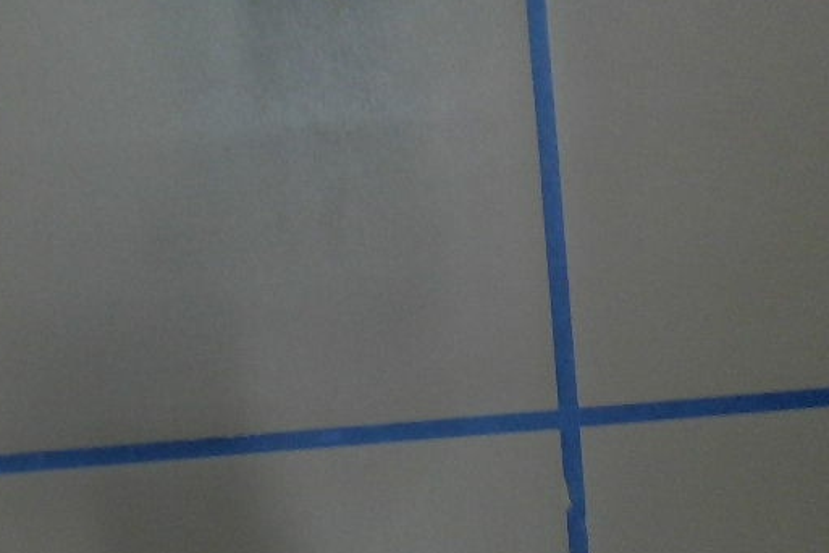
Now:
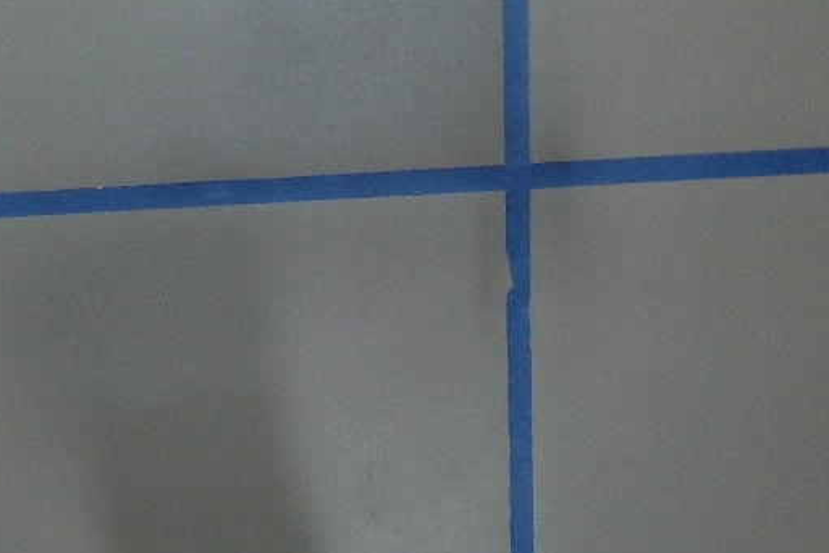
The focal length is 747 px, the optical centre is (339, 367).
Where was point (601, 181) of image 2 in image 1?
[635, 420]
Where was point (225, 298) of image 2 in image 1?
[335, 521]
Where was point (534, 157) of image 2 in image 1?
[580, 402]
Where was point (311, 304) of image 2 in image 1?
[406, 524]
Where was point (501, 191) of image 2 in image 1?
[556, 430]
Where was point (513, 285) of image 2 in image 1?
[570, 503]
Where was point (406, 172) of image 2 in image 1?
[480, 416]
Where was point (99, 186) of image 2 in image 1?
[231, 433]
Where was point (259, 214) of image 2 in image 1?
[363, 452]
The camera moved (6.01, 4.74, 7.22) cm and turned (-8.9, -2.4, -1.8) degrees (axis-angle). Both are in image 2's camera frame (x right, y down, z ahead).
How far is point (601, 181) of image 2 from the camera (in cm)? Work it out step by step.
In image 1: (635, 420)
Lens distortion: small
Without the rotation = (635, 420) rotated by (8.9, 2.4, 1.8) degrees = (672, 314)
Disparity in y = 314 - 181 = 133 px
Pixels from centre = 314 - 367 = -53 px
Depth = (focal length * move down - pixels from centre * move ahead) / disparity = (747 * 4.74 - (-53) * 7.22) / 133 = (3540.78 - (-382.66)) / 133 = 3923.44 / 133 = 29.5 cm
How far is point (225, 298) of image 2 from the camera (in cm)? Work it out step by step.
In image 1: (335, 521)
Lens distortion: small
Without the rotation = (335, 521) rotated by (8.9, 2.4, 1.8) degrees = (363, 403)
Disparity in x = 363 - 225 = 138 px
Pixels from centre = 363 - 339 = 24 px
Depth = (focal length * move right - pixels from centre * move ahead) / disparity = (747 * 6.01 - 24 * 7.22) / 138 = (4489.47 - 173.28) / 138 = 4316.19 / 138 = 31.3 cm
